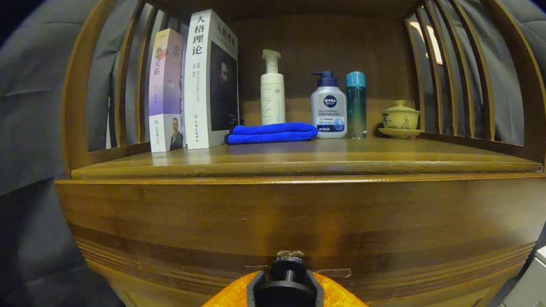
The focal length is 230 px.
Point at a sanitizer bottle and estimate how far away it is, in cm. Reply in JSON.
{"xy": [327, 99], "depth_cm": 35.7}
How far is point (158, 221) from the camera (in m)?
0.16
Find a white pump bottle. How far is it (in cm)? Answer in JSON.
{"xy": [271, 80], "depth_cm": 36.5}
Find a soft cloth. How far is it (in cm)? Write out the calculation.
Pixel: (287, 132)
Opposite edges: (227, 135), (317, 130)
Size in pixels = √((317 − 227)² + (135 − 130)²) = 90 px
Real size ≈ 13.8 cm
Distance from the camera = focal length × real size / size in pixels = 230 × 13.8 / 90 = 35.3 cm
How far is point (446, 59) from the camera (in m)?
0.27
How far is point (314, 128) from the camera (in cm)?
33.8
